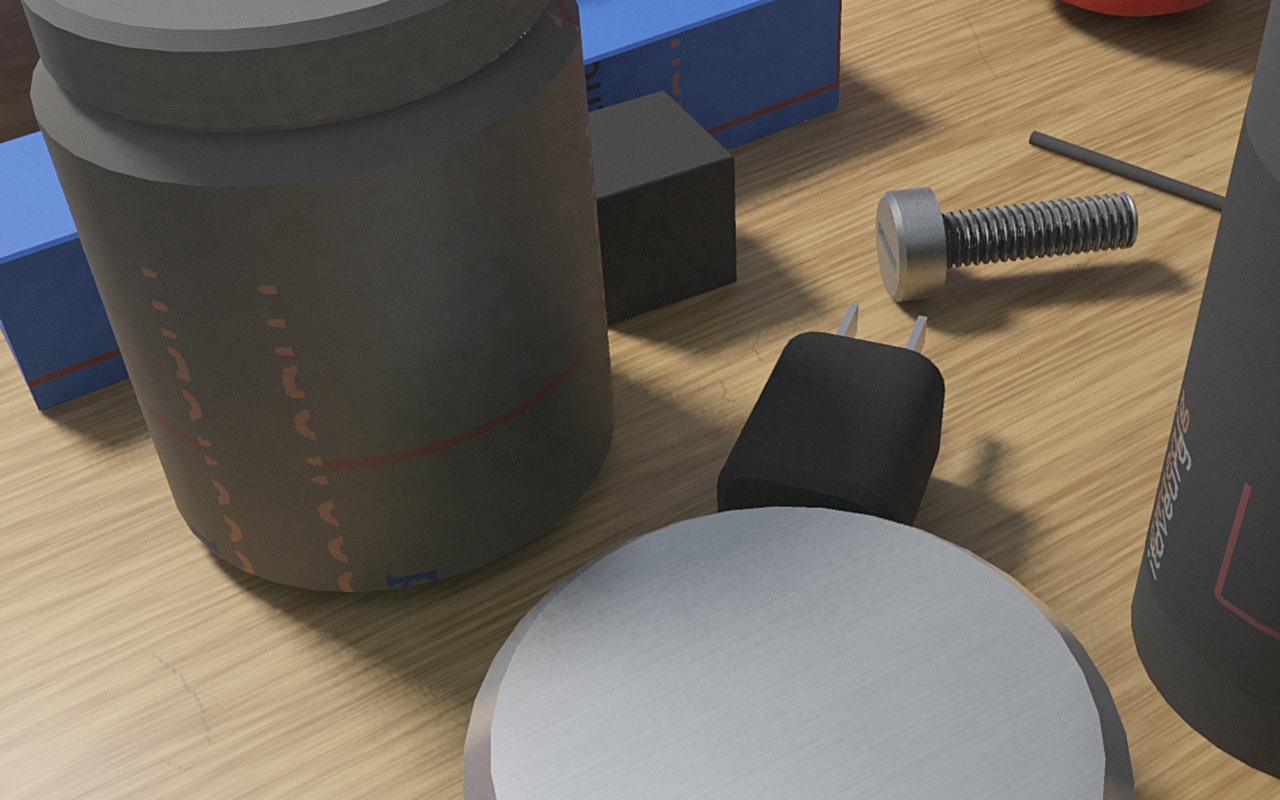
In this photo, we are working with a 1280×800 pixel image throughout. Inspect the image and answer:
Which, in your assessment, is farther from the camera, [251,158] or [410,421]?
[410,421]

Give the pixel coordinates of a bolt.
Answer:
(989, 235)

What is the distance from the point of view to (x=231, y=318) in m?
0.22

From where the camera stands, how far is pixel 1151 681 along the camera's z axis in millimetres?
236

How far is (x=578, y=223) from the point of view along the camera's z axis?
23.8 cm

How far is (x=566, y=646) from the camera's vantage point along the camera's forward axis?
0.666 ft

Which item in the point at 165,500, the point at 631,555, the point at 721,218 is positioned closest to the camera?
the point at 631,555

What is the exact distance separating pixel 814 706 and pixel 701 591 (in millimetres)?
25

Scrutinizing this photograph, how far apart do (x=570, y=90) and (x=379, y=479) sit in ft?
0.22

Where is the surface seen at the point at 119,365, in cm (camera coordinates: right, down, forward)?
(-10.5, -0.7, 30.5)

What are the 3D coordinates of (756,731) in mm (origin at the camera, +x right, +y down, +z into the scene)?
(15, 42, 191)

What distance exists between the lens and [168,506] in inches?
11.00

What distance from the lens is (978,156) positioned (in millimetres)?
354

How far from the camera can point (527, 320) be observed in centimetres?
23.3

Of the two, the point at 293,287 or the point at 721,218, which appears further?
the point at 721,218

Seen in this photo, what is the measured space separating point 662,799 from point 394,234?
0.277ft

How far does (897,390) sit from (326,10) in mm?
110

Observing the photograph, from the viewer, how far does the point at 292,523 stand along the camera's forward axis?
243 mm
